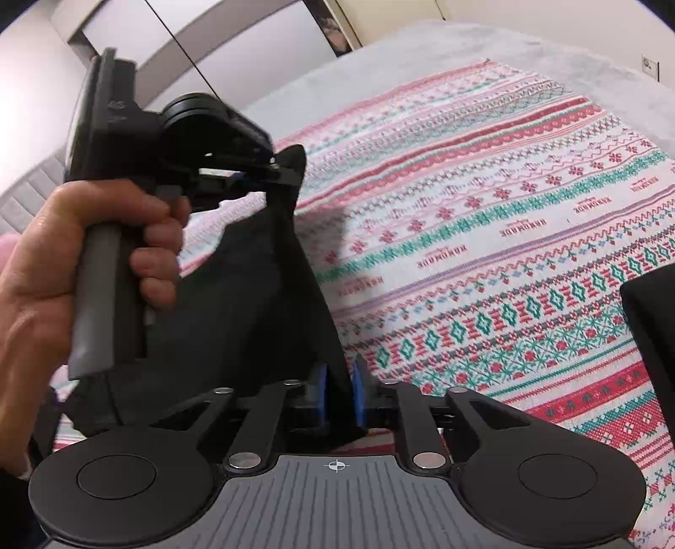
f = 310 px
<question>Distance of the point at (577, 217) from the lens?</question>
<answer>184 millimeters.</answer>
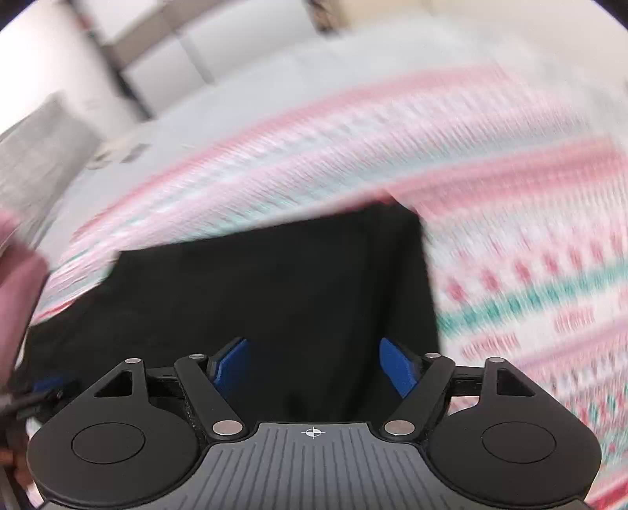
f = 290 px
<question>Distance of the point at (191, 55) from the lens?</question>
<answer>1487 millimeters.</answer>
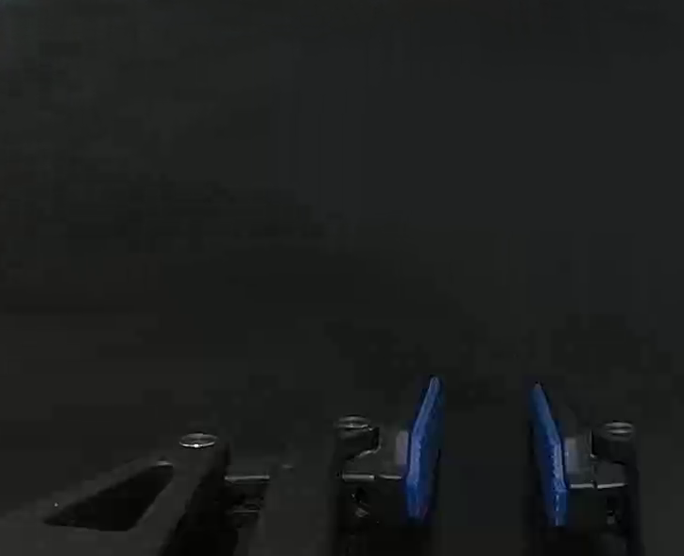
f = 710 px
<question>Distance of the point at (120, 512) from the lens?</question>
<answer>90 millimeters.</answer>
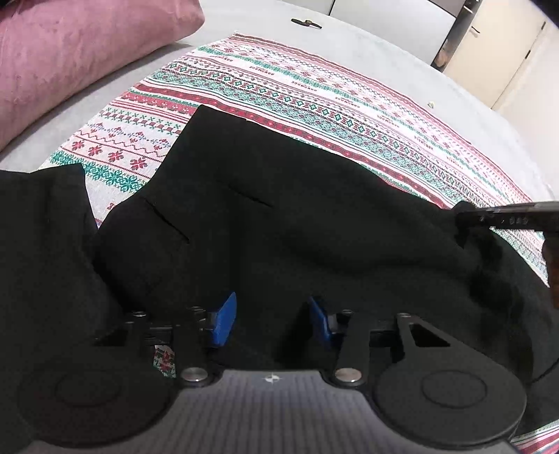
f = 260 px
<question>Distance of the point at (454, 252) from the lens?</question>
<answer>200 millimeters.</answer>
